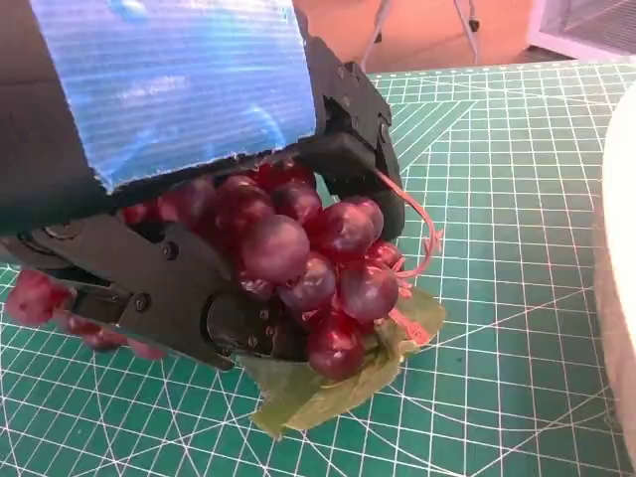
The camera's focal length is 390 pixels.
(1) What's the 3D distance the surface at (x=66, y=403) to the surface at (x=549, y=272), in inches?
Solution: 7.4 in
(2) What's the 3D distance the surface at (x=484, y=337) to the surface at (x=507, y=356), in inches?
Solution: 0.4 in
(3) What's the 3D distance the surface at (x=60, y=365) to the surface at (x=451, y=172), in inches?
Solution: 7.7 in
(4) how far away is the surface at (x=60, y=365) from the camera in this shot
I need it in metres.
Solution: 0.159 m
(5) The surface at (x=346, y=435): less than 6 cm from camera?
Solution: no
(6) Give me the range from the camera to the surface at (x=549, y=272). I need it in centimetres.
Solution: 14.6 cm
